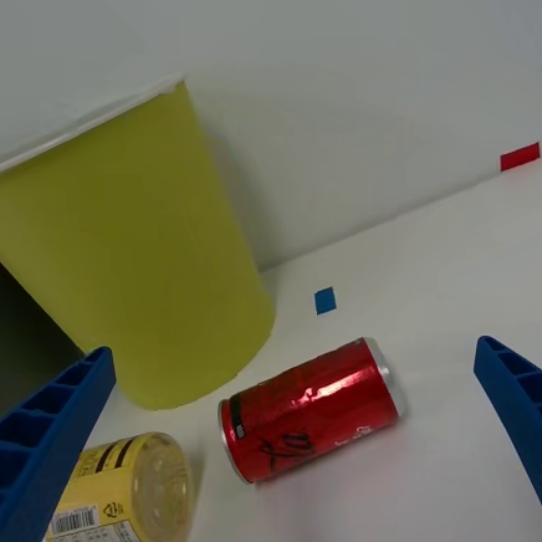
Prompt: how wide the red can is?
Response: About 5.1 centimeters, judging by the image.

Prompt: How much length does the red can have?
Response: I'd say 10.3 centimeters.

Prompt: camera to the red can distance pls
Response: 27.9 centimeters, roughly.

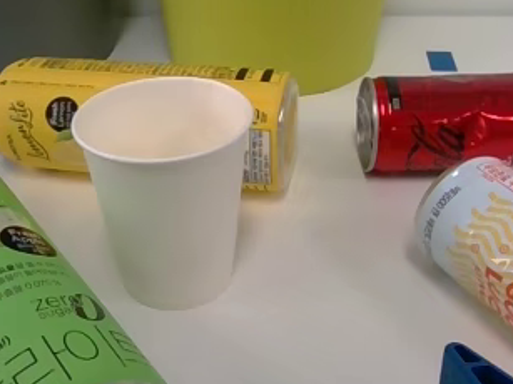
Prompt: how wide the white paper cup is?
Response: About 5.6 centimeters, judging by the image.

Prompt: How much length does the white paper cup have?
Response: I'd say 10.0 centimeters.

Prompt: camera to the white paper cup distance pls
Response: 23.5 centimeters, roughly.

